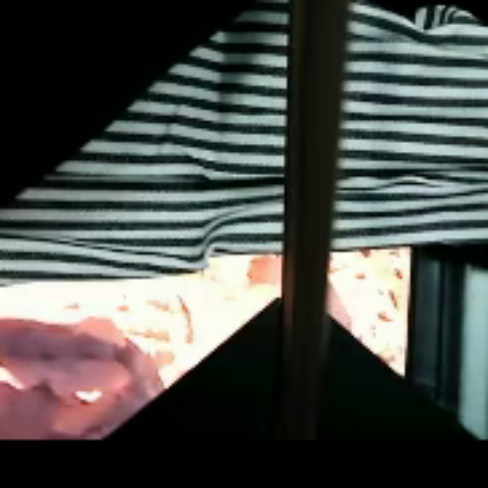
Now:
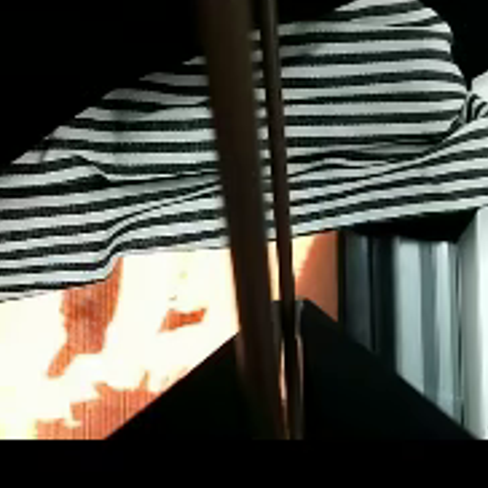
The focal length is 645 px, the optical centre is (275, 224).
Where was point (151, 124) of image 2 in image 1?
[251, 127]
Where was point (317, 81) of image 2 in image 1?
[405, 100]
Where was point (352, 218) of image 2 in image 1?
[427, 236]
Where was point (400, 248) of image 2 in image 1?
[472, 276]
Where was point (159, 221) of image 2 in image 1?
[249, 218]
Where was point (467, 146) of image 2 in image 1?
out of view
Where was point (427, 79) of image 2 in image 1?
out of view
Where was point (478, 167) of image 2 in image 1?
out of view
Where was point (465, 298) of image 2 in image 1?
out of view
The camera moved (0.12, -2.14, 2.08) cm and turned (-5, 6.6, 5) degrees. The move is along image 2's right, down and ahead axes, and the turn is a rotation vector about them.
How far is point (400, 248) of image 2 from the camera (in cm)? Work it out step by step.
In image 1: (472, 276)
Lens distortion: small
Corrected for the turn = (472, 276) rotated by (5, -6.6, -5) degrees = (394, 205)
Disparity in y = 205 − 248 = -43 px
Pixels from centre = 205 − 224 = -19 px
Depth = (focal length × move down − pixels from centre × move ahead) / disparity = (645 × (-2.14) − (-19) × 2.08) / (-43) = (-1380.3 − (-39.52)) / (-43) = -1340.78 / (-43) = 31.2 cm
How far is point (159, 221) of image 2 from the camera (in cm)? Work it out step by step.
In image 1: (249, 218)
Lens distortion: small
Corrected for the turn = (249, 218) rotated by (5, -6.6, -5) degrees = (171, 167)
Disparity in y = 167 − 221 = -54 px
Pixels from centre = 167 − 224 = -57 px
Depth = (focal length × move down − pixels from centre × move ahead) / disparity = (645 × (-2.14) − (-57) × 2.08) / (-54) = (-1380.3 − (-118.56)) / (-54) = -1261.74 / (-54) = 23.4 cm
